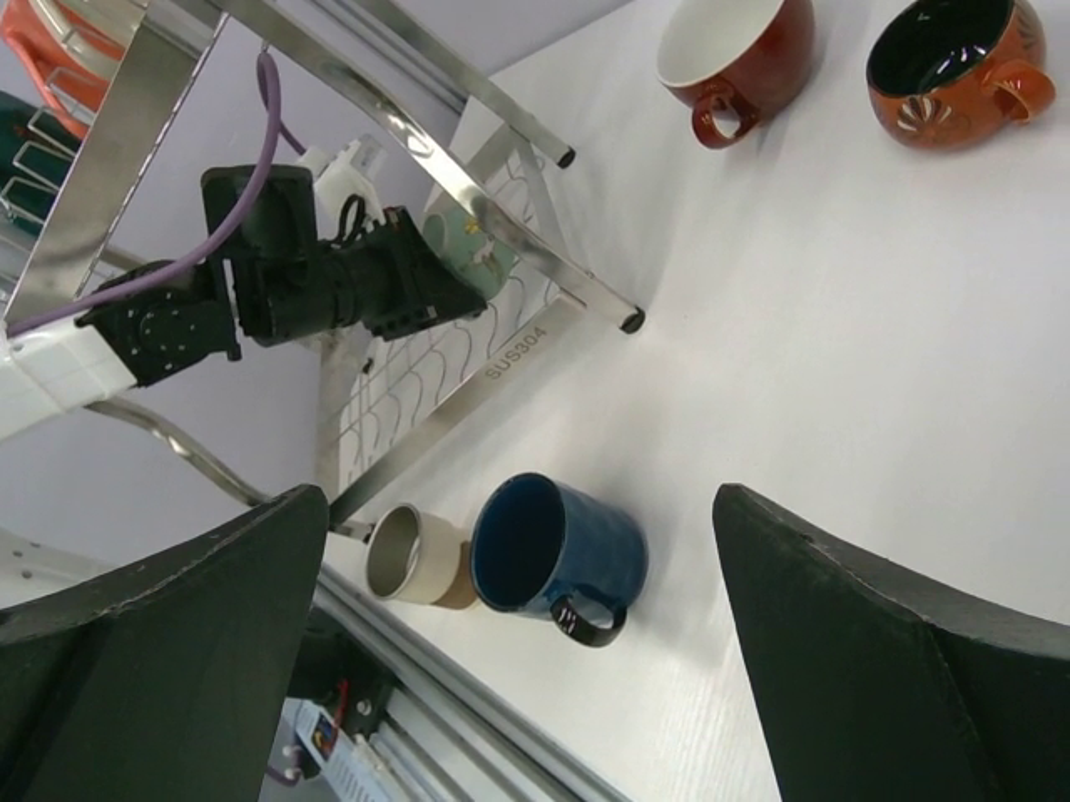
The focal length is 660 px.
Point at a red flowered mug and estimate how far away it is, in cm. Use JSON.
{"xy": [748, 54], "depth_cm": 42.9}
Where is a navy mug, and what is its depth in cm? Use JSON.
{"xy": [540, 522], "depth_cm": 46.2}
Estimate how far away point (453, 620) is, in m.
0.563
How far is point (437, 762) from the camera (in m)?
0.514
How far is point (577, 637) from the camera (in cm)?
36.9
